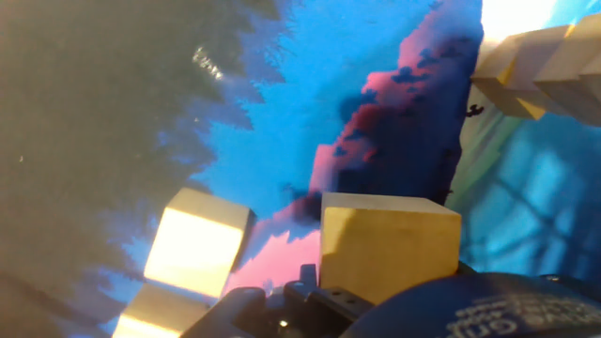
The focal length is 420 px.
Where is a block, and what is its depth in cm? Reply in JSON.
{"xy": [192, 256], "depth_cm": 32.4}
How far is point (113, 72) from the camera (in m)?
0.346
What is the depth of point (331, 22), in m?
0.352
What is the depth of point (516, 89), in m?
0.310
